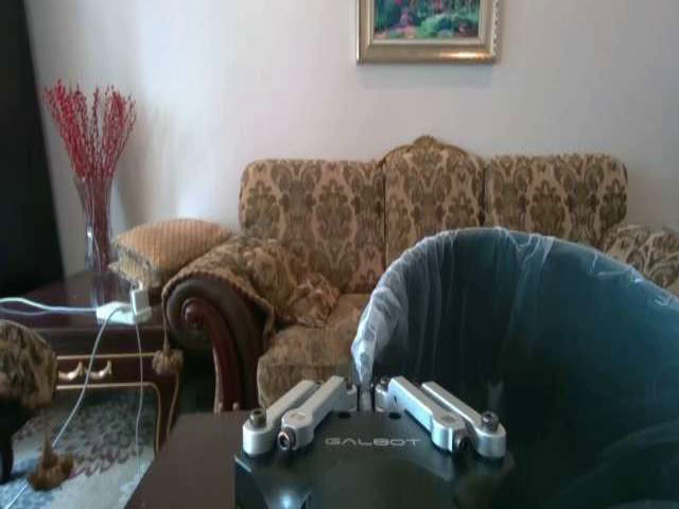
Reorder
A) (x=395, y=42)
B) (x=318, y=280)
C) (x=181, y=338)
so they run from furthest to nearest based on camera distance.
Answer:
(x=395, y=42) > (x=318, y=280) > (x=181, y=338)

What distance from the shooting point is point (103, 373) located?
4.383ft

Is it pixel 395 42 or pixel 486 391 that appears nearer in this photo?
pixel 486 391

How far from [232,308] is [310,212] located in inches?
26.06

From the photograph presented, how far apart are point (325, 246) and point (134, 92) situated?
52.02 inches

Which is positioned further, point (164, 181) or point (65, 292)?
point (164, 181)

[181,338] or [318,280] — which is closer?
[181,338]

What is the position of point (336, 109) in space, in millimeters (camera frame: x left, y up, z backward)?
(36, 648, -2019)

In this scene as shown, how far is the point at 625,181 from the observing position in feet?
5.881

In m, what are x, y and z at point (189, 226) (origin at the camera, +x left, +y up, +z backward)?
(0.785, 0.118, -1.758)

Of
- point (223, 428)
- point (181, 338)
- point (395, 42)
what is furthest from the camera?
point (395, 42)

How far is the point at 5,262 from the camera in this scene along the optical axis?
68.14 inches

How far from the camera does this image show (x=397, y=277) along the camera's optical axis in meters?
0.224

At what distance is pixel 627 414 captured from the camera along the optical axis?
0.222 meters

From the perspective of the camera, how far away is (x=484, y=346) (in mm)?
260

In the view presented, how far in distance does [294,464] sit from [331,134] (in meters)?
2.001

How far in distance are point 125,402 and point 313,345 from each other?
4.085ft

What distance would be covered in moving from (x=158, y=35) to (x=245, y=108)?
1.847 ft

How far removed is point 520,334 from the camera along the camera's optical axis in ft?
0.833

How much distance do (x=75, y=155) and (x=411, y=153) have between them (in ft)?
5.771

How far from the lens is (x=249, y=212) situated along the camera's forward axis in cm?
175.8

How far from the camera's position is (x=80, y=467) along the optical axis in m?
1.458

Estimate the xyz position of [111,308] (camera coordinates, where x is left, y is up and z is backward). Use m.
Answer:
(0.906, -0.150, -1.344)
